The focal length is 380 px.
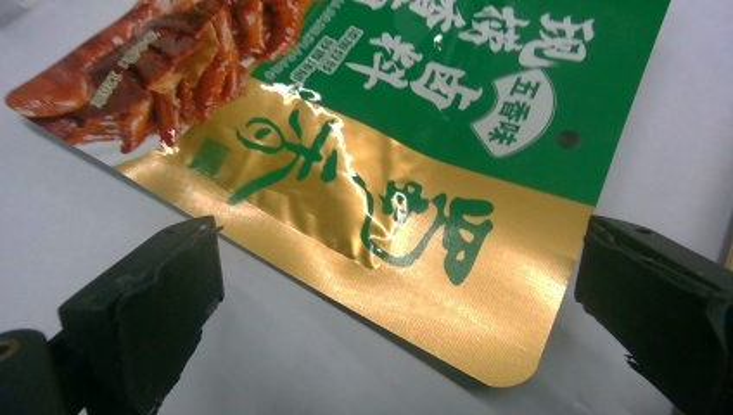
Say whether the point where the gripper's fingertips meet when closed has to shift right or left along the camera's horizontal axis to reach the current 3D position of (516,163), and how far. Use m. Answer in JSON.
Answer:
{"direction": "right", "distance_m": 0.041}

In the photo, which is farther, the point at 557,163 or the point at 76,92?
the point at 76,92

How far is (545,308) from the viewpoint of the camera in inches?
3.98

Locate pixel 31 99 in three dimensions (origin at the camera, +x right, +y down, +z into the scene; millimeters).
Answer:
(-144, -46, 161)

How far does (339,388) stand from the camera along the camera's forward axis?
0.358ft

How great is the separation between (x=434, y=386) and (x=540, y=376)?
30 mm

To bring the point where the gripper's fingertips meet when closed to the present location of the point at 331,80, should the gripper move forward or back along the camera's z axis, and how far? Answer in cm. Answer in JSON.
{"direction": "forward", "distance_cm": 3.4}

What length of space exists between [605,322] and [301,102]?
0.388 ft

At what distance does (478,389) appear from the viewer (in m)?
0.10

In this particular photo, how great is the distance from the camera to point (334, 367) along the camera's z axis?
11.2cm

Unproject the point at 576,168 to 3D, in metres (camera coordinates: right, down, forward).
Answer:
(0.067, -0.012, 0.118)

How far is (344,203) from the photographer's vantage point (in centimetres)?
12.7

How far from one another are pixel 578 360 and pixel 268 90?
139mm

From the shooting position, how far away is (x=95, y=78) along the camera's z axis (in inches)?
6.52

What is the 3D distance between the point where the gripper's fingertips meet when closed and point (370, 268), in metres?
0.01

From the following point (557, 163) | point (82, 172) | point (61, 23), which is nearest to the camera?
point (557, 163)

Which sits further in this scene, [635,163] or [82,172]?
[82,172]

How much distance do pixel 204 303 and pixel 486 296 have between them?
0.241 ft

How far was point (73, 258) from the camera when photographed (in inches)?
5.41

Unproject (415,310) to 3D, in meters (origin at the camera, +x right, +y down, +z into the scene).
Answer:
(0.014, 0.030, 0.109)

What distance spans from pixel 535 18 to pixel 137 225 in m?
0.17

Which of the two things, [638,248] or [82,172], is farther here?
[82,172]

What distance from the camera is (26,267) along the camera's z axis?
0.14 meters

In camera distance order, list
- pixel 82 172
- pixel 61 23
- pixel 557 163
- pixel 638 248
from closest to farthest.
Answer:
pixel 638 248 → pixel 557 163 → pixel 82 172 → pixel 61 23

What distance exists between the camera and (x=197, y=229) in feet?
0.27

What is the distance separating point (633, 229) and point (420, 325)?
0.188 feet

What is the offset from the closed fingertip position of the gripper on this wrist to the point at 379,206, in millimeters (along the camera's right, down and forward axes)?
(-4, -7, 13)
